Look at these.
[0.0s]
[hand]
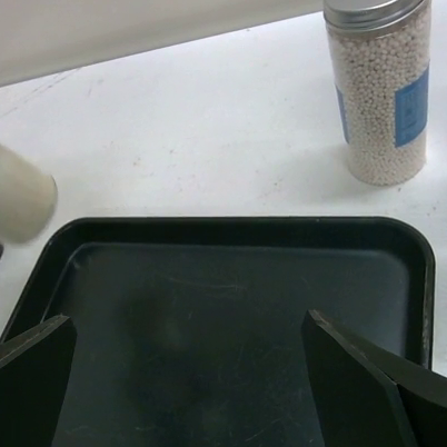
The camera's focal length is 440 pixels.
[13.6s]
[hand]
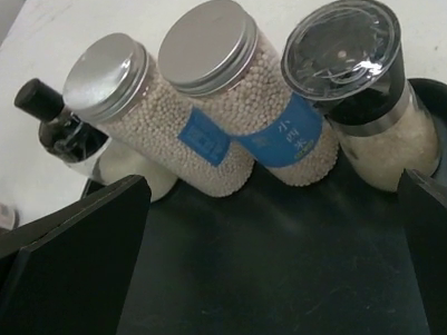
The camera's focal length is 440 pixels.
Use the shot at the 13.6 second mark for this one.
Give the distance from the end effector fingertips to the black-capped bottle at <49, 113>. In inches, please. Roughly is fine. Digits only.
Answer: 9
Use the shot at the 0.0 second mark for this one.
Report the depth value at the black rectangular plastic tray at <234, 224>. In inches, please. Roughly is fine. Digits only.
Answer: 14
